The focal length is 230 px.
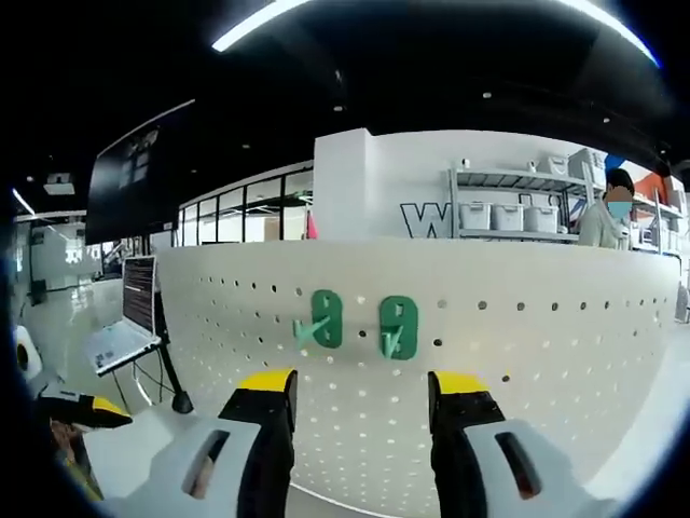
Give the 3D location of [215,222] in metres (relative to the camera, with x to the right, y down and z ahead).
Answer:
(-3.392, -1.007, 4.630)

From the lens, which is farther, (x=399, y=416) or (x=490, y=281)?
(x=399, y=416)

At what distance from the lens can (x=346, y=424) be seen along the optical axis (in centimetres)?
16.8

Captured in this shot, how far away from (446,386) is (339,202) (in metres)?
2.686

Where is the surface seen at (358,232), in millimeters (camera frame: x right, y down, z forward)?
(15, -368, 2574)

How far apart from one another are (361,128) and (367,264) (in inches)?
113.39

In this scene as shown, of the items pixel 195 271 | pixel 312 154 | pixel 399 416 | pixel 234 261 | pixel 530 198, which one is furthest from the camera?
pixel 312 154

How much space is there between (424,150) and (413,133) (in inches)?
11.22

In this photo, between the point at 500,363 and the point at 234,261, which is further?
the point at 234,261

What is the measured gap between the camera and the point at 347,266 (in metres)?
0.152

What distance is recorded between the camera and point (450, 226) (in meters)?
2.397

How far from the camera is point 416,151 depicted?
245.0cm

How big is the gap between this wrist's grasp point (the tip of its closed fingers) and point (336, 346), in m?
0.043

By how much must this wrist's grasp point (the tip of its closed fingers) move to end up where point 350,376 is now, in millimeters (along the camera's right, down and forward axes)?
(-16, 30, 33)

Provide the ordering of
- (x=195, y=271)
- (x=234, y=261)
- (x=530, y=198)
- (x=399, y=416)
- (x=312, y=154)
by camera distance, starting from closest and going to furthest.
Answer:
(x=399, y=416), (x=234, y=261), (x=195, y=271), (x=530, y=198), (x=312, y=154)

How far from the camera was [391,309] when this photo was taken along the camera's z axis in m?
0.142

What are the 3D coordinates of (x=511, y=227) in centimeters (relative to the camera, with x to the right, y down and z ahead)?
(135.9, -33.3, 166.2)

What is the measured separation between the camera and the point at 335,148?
2600mm

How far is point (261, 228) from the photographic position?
4.118 m

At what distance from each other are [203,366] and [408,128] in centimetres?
301.5

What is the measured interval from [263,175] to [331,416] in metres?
4.533

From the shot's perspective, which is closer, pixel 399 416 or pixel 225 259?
pixel 399 416

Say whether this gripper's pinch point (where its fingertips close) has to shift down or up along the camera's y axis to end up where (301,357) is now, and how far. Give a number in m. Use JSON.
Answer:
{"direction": "down", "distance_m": 0.022}

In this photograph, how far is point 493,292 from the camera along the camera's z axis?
11.9 cm

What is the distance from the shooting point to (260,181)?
3.977 metres

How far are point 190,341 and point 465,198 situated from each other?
2.660 metres

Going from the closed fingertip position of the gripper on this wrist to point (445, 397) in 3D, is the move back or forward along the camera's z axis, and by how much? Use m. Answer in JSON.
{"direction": "back", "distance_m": 0.052}
